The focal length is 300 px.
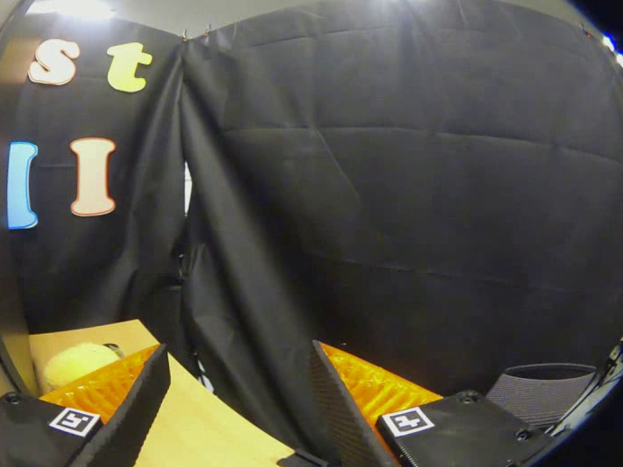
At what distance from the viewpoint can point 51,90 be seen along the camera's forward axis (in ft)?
1.567

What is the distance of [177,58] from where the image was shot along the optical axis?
35.81 inches

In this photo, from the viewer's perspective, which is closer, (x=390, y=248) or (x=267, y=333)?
(x=390, y=248)

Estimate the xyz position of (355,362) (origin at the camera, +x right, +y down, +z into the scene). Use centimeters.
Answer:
(2.5, 6.9, 12.4)

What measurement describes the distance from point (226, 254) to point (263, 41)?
0.813 metres

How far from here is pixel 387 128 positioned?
0.638m

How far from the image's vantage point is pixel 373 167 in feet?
2.198

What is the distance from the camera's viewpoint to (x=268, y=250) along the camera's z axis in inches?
32.64

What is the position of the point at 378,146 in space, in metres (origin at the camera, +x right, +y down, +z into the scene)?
(0.171, -0.233, 0.655)

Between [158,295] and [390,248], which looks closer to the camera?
[390,248]

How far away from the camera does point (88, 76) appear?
59.1 centimetres

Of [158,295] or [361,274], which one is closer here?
[361,274]

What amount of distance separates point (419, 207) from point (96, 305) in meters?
1.043

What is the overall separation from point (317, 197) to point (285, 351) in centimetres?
54.2

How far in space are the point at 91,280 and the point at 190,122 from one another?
2.414 feet

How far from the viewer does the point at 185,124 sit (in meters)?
0.908

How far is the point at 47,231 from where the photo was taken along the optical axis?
565 mm

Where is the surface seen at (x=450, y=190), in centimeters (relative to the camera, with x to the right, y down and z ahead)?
(33.1, -10.7, 60.4)

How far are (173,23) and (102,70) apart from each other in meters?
0.543

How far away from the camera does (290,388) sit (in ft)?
2.724

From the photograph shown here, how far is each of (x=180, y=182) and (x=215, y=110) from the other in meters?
0.328
